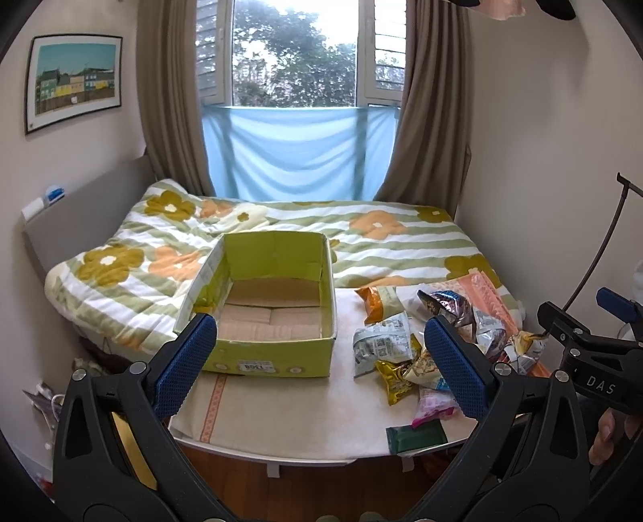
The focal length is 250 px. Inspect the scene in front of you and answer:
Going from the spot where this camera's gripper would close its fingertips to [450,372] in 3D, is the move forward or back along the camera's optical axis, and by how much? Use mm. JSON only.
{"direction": "back", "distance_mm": 43}

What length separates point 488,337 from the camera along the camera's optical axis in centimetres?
35.0

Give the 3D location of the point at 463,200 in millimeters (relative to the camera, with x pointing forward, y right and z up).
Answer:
(1398, 911, 297)

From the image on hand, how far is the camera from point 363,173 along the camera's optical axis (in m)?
1.68

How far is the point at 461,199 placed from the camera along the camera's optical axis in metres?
1.43

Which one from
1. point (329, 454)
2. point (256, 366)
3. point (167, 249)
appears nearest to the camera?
point (329, 454)

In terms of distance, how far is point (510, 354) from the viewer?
0.30 m

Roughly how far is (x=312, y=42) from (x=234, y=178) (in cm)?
112.0

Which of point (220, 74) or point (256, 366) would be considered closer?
point (256, 366)

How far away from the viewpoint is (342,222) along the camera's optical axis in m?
1.28

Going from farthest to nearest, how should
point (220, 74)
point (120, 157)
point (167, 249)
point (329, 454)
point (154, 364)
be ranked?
point (220, 74) → point (120, 157) → point (167, 249) → point (329, 454) → point (154, 364)

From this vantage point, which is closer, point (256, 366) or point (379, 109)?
point (256, 366)

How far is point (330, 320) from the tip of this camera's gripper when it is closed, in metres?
0.27

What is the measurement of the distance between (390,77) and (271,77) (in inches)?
31.18

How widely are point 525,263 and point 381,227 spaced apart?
2.488ft

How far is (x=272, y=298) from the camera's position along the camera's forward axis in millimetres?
548

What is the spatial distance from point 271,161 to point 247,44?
89.0cm

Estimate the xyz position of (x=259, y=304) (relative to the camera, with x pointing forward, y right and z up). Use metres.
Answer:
(0.531, -0.141, -0.129)

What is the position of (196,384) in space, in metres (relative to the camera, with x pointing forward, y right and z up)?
(0.353, -0.227, -0.250)

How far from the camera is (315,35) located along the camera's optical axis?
1195 mm

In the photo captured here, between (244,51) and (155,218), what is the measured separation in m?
1.22

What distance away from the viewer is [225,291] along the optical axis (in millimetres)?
544

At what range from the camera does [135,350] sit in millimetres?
602

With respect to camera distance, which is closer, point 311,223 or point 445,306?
point 445,306

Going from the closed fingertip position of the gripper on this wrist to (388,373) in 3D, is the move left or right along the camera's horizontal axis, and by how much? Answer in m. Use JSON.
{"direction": "right", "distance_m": 0.105}

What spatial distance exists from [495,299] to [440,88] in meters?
1.30

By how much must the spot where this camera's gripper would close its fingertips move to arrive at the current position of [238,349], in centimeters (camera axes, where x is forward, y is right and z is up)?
(19.2, -12.2, -11.5)
